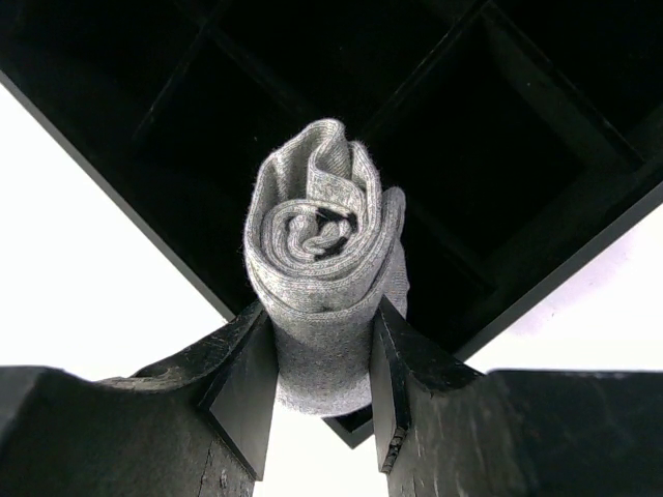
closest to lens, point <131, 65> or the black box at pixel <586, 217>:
The black box at pixel <586, 217>
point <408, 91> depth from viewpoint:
16 centimetres
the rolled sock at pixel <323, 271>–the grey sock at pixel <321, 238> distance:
1 centimetre
